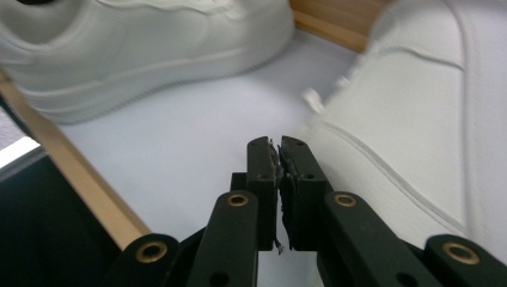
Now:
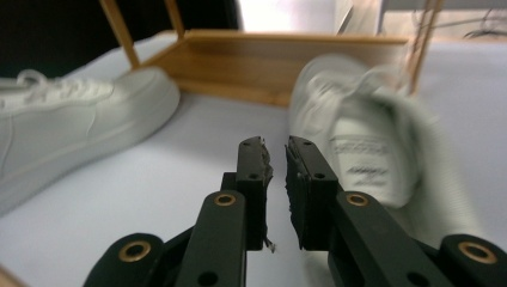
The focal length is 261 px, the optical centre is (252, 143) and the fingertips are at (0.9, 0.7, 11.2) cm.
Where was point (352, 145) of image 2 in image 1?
out of view
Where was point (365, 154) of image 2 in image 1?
out of view
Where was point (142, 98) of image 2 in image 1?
[258, 22]
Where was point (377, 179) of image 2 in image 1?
out of view
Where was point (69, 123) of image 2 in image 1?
[181, 32]
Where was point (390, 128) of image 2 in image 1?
out of view
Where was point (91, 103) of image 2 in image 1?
[208, 13]
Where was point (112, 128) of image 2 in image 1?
[221, 50]
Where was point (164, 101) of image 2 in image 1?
[277, 31]
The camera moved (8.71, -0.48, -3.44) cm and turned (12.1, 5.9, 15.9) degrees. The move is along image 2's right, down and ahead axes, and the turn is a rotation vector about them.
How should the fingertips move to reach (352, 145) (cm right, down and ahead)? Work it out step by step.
In image 1: out of view, so can't triangulate
Depth by eye ≈ 17.2 cm
Right of the camera = (x − centre x) × depth ÷ focal length = (352 − 252) × 17.2 ÷ 261 = 6.6 cm
Down from the camera = (y − centre y) × depth ÷ focal length = (145 − 143) × 17.2 ÷ 261 = 0.1 cm
Offset = (right, down, depth) − fingertips = (6.6, 0.1, 17.2) − (0.9, 0.7, 11.2) = (5.7, -0.6, 6.0) cm
If I closed now, would that point be between the fingertips? no
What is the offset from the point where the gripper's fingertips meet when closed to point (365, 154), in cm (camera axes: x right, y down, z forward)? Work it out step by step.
In image 1: out of view, so can't triangulate
Depth by eye ≈ 16.9 cm
Right of the camera = (x − centre x) × depth ÷ focal length = (365 − 252) × 16.9 ÷ 261 = 7.3 cm
Down from the camera = (y − centre y) × depth ÷ focal length = (154 − 143) × 16.9 ÷ 261 = 0.7 cm
Offset = (right, down, depth) − fingertips = (7.3, 0.7, 16.9) − (0.9, 0.7, 11.2) = (6.4, 0.0, 5.7) cm
If I closed now, would that point be between the fingertips? no
